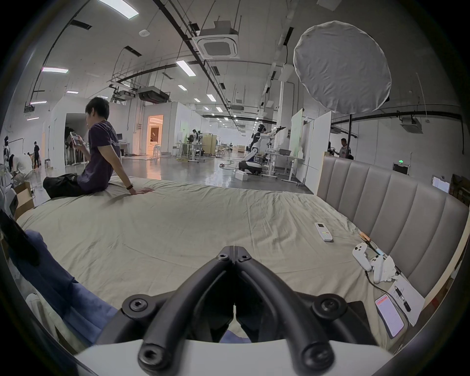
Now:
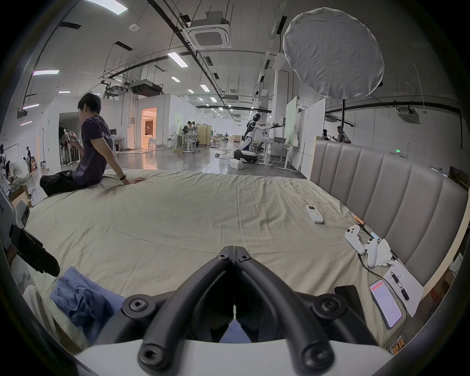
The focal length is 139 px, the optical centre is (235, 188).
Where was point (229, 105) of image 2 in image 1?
[234, 115]
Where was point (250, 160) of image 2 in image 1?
[255, 172]
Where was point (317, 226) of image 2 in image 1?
[327, 244]
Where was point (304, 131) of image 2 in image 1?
[309, 143]
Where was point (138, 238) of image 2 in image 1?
[150, 256]
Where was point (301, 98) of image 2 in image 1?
[306, 110]
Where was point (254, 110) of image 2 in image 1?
[259, 121]
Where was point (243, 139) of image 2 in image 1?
[248, 149]
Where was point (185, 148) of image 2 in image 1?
[189, 157]
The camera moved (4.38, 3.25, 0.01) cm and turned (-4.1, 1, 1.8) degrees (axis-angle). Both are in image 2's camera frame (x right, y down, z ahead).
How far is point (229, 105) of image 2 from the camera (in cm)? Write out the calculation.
In image 1: (234, 115)
Lens distortion: too large to triangulate
Estimated depth ≈ 640.7 cm
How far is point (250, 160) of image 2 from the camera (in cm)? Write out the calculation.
In image 1: (255, 172)
Lens distortion: small
Without the rotation = (255, 172) rotated by (4.1, -1, -1.8) degrees = (252, 161)
Parallax in x = 252 − 250 = 2 px, too small to triangulate
Estimated depth ≈ 403.2 cm
